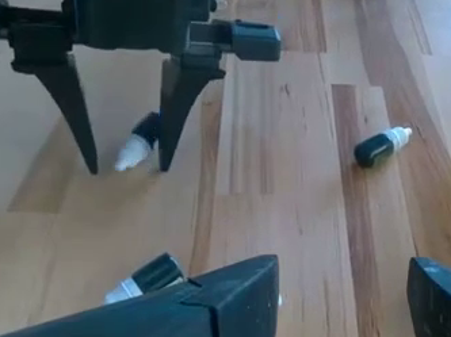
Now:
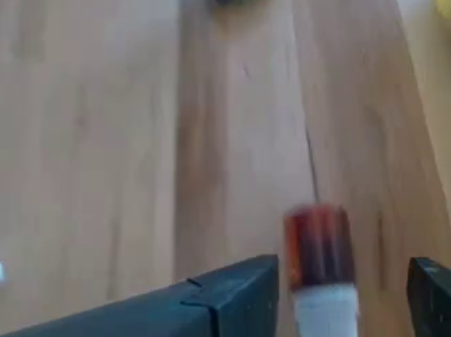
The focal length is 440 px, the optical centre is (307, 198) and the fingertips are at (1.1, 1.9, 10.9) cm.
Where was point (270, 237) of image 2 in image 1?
[400, 299]
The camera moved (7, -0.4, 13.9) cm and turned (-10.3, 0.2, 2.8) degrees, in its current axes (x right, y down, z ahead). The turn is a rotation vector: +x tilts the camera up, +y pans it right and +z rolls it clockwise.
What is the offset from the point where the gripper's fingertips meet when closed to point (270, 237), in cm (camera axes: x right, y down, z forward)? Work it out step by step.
Same point in image 1: (400, 299)
Lens distortion: small
Without the rotation = (400, 299) rotated by (10.3, -0.2, -2.8) degrees = (399, 214)
Disparity in x = 399 - 270 = 129 px
Pixels from centre = 399 - 307 = 92 px
Depth = (focal length * move right - pixels from centre * move ahead) / disparity = (440 * 7 - 92 * 13.9) / 129 = (3080 - 1278.8) / 129 = 1801.2 / 129 = 14.0 cm
Right of the camera = (x - centre x) * depth / focal length = (270 - 307) * 14.0 / 440 = -1.2 cm
Down from the camera = (y - centre y) * depth / focal length = (237 - 198) * 14.0 / 440 = 1.2 cm
Offset = (right, down, depth) - fingertips = (-1.2, 1.2, 14.0) - (1.1, 1.9, 10.9) = (-2.3, -0.7, 3.1) cm
Would the fingertips close on that exact spot? no
